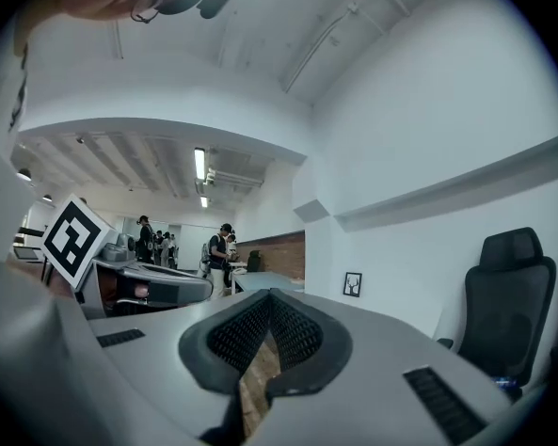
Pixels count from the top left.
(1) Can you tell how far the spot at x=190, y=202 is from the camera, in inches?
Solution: 213.8 inches
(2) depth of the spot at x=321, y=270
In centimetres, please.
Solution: 131.5 centimetres
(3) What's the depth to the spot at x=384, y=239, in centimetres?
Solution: 98.1 centimetres
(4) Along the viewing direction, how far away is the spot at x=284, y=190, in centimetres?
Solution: 238.7 centimetres
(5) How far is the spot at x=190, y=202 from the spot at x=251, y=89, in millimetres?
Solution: 5454 millimetres
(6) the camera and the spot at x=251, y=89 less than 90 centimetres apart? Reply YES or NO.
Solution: NO
